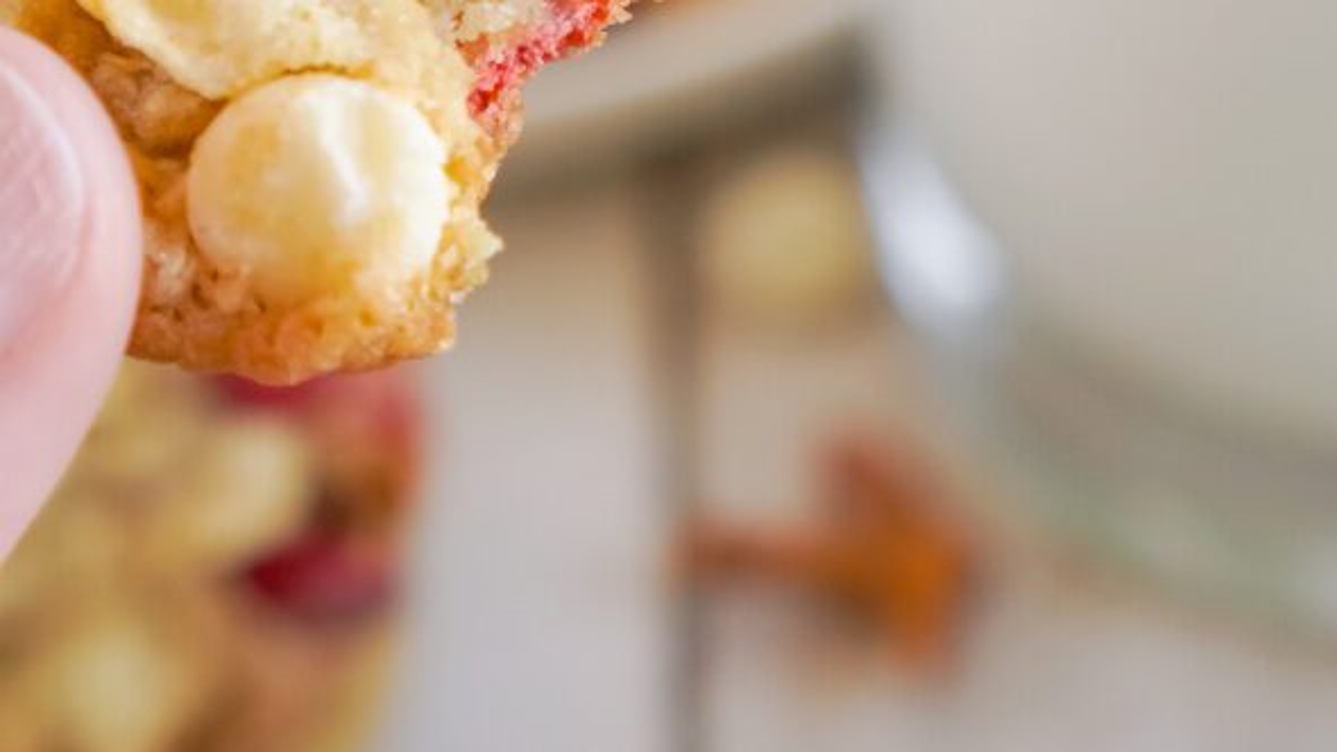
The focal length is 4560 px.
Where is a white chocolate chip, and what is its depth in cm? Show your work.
Pixel: (320, 191)
Edges: (189, 180), (447, 202)
Apparent span = sqrt((447 - 189)**2 + (202 - 180)**2) = 259 px
Physical span ~ 1.1 cm
Depth = focal length * physical span / apparent span = 4560 * 1.1 / 259 = 19.4 cm
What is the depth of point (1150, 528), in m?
0.339
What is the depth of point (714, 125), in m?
0.373
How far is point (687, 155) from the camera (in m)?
0.373
